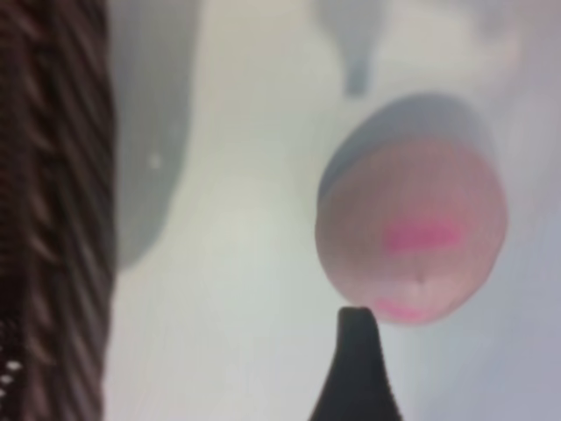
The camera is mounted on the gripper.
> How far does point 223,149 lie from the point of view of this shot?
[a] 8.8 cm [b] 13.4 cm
[b] 13.4 cm
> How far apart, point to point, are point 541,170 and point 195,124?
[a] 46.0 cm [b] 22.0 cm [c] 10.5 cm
[c] 10.5 cm
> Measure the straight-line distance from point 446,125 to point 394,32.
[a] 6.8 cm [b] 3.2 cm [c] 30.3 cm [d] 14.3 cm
[b] 3.2 cm
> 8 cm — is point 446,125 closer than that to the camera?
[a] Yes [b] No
[b] No
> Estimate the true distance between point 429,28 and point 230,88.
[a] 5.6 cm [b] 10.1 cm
[a] 5.6 cm
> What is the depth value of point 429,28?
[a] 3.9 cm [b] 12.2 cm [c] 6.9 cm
[b] 12.2 cm
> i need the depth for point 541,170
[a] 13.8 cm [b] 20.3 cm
[a] 13.8 cm
